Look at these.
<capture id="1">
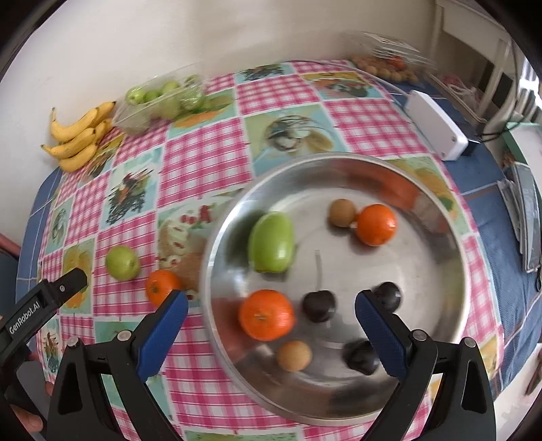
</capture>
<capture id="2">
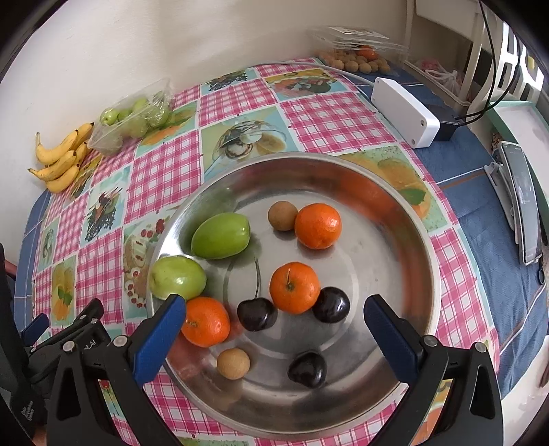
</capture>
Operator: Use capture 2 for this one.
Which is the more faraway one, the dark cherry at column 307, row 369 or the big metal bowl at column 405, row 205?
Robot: big metal bowl
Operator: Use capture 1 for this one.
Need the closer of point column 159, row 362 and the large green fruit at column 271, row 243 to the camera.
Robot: point column 159, row 362
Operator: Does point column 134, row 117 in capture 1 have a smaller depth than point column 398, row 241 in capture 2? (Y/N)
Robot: N
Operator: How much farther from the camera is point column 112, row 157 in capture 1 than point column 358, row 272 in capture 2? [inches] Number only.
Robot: 5.1
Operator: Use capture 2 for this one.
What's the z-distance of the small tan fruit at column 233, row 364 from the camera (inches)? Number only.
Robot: 5.2
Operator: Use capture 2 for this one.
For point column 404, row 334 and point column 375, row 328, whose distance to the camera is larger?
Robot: point column 375, row 328
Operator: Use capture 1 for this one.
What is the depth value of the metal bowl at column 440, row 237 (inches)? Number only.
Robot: 5.8
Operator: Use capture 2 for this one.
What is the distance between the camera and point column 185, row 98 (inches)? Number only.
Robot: 13.1
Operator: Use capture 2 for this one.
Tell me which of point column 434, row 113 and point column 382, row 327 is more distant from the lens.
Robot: point column 434, row 113
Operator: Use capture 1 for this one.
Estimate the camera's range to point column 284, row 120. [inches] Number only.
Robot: 9.9
